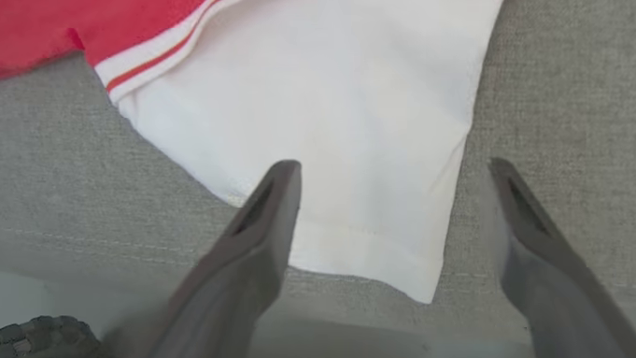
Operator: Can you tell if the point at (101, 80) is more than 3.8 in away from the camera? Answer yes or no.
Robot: yes
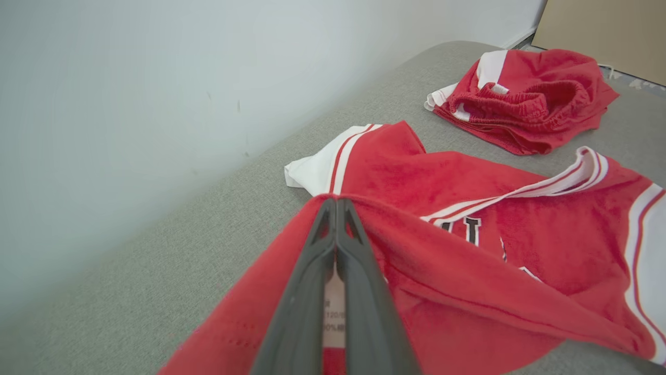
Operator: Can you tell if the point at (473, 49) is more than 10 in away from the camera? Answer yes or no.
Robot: yes
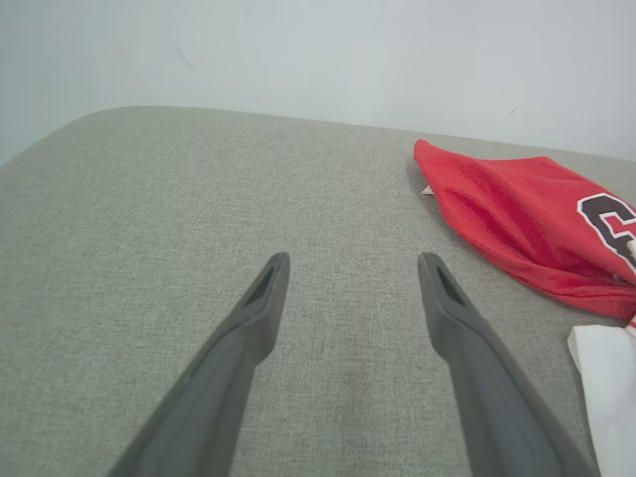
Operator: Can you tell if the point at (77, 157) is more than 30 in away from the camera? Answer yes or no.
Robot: no
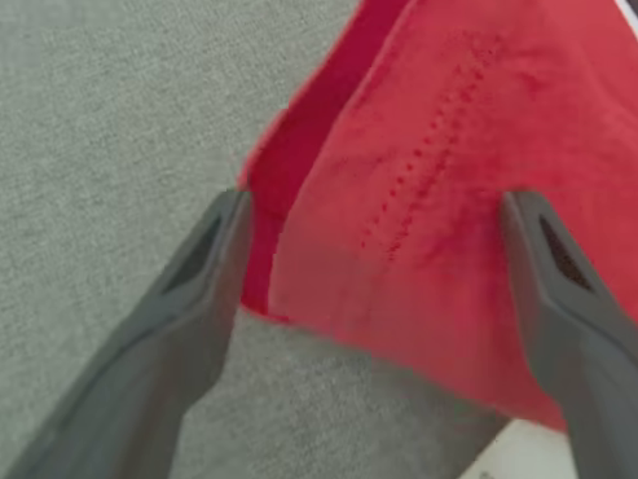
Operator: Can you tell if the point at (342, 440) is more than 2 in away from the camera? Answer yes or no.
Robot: yes
